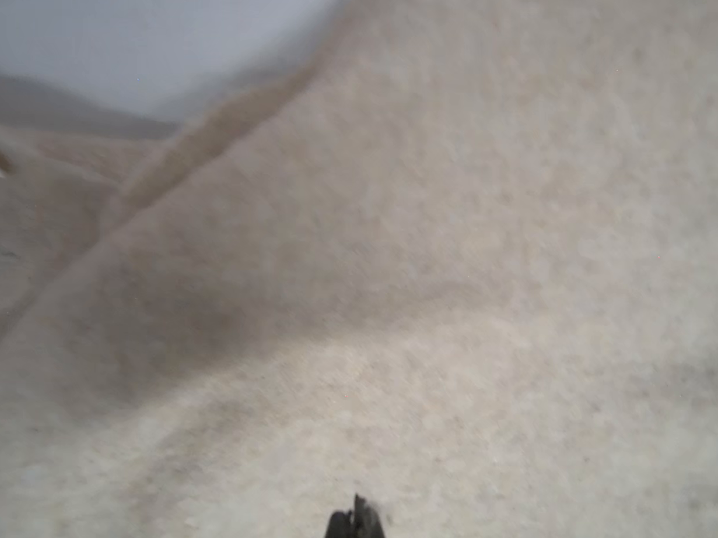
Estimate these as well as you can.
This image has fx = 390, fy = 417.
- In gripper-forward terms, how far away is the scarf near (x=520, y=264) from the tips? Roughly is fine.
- about 4 in
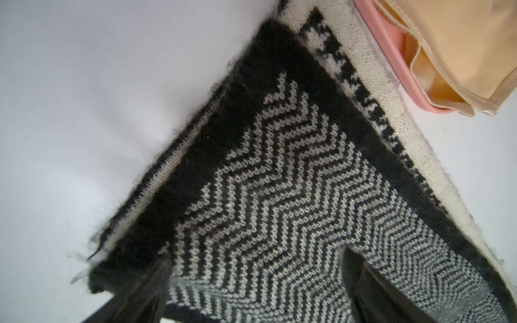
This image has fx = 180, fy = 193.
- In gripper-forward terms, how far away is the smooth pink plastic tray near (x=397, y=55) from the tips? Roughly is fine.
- about 3 in
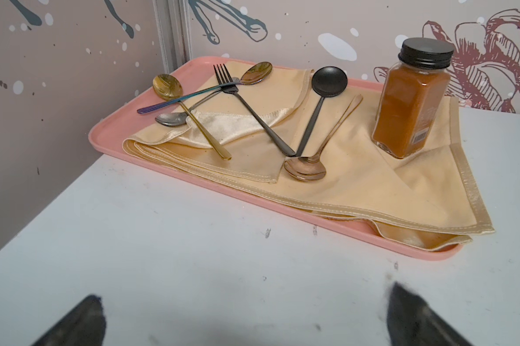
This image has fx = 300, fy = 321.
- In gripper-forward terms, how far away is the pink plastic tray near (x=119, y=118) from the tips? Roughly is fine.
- about 11 in
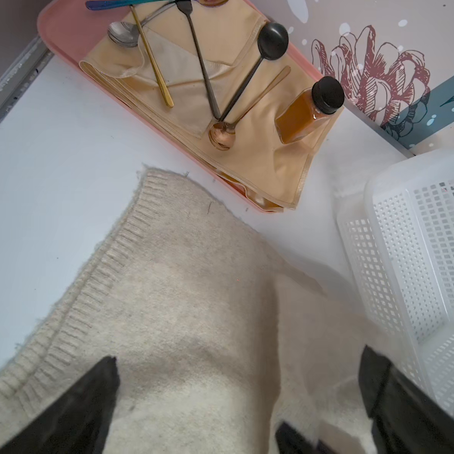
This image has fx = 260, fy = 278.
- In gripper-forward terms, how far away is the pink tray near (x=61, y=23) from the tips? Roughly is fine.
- about 13 in
